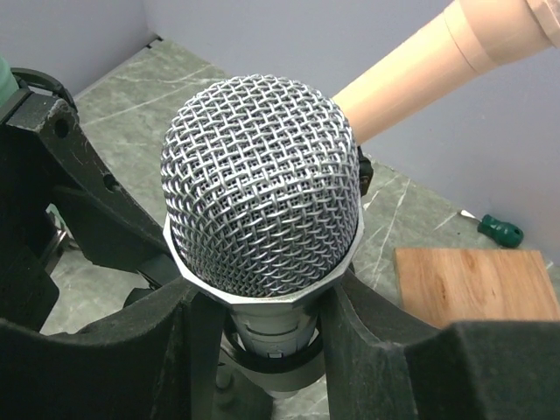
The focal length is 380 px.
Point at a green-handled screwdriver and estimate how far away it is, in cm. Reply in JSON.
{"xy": [505, 234], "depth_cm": 55.1}
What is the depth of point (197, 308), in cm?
9.3
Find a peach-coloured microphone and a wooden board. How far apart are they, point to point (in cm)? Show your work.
Peach-coloured microphone: pixel (485, 34), depth ~ 16.1 cm
Wooden board: pixel (461, 284), depth ~ 52.0 cm
Gap in the image plane ~ 23.8 cm
Depth gap = 52.0 - 16.1 = 35.9 cm
Total distance = sqrt(gap in the image plane**2 + depth gap**2) = sqrt(23.8**2 + 35.9**2) = 43.1 cm
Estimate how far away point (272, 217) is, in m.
0.076
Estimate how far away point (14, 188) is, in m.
0.144
